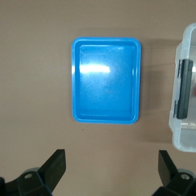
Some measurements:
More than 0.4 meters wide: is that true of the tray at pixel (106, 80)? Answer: nope
